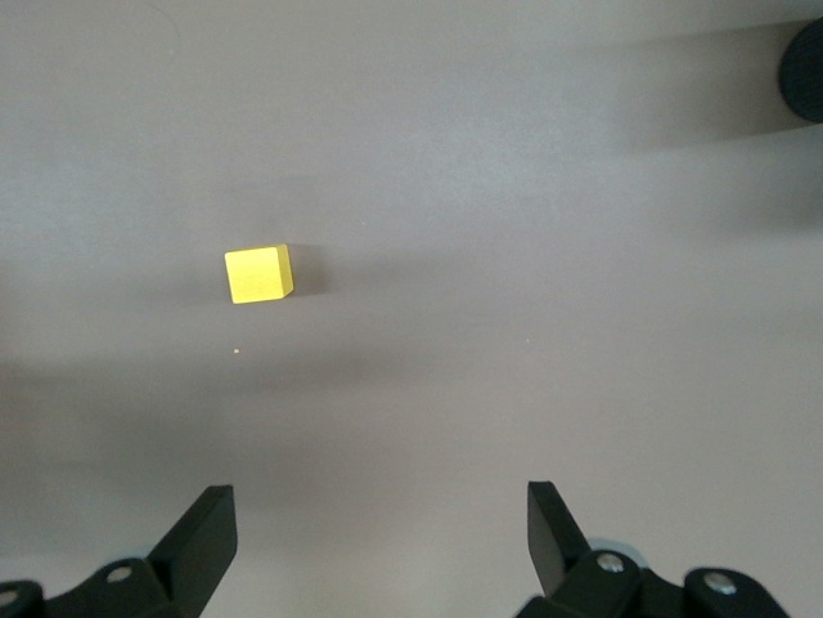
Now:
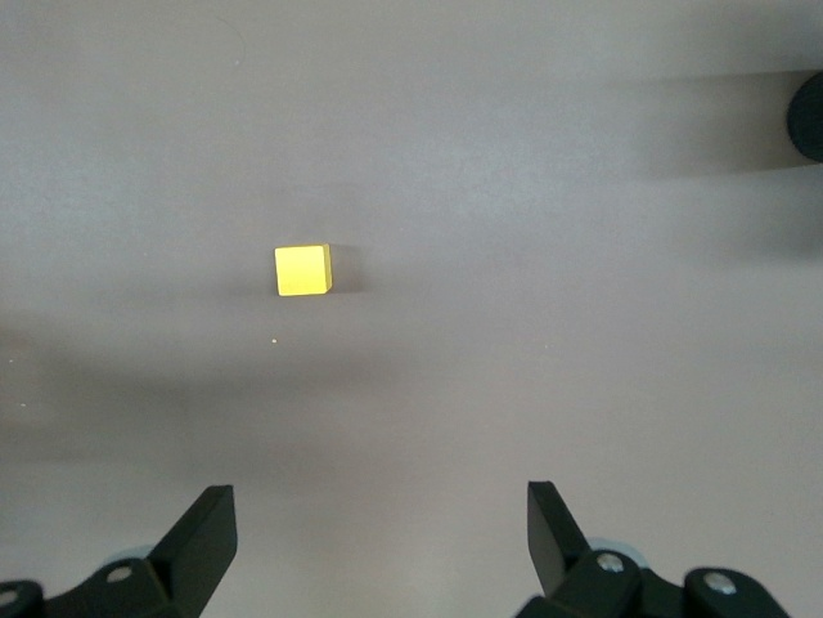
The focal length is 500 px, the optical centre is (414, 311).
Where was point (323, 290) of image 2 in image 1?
[280, 295]
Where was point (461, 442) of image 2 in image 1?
[443, 447]
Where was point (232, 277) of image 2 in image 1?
[186, 286]
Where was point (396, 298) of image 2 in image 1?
[363, 297]
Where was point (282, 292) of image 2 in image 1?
[236, 300]
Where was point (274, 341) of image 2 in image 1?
[236, 351]
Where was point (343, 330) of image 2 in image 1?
[309, 335]
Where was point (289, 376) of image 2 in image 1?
[256, 388]
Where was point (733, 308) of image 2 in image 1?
[729, 287]
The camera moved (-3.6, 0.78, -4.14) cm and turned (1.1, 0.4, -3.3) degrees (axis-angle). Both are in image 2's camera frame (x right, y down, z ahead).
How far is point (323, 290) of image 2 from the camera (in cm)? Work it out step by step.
In image 1: (280, 295)
Lens distortion: small
Without the rotation = (280, 295) rotated by (-1.1, -0.4, 3.3) degrees = (277, 297)
Disparity in x = 277 − 323 = -46 px
Pixels from centre = 277 − 414 = -137 px
Depth = (focal length × move right − pixels from centre × move ahead) / disparity = (500 × (-3.6) − (-137) × (-4.14)) / (-46) = (-1800 − 567.18) / (-46) = -2367.18 / (-46) = 51.5 cm
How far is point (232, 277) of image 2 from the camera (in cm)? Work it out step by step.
In image 1: (186, 286)
Lens distortion: small
Without the rotation = (186, 286) rotated by (-1.1, -0.4, 3.3) degrees = (184, 282)
Disparity in x = 184 − 232 = -48 px
Pixels from centre = 184 − 414 = -230 px
Depth = (focal length × move right − pixels from centre × move ahead) / disparity = (500 × (-3.6) − (-230) × (-4.14)) / (-48) = (-1800 − 952.2) / (-48) = -2752.2 / (-48) = 57.3 cm
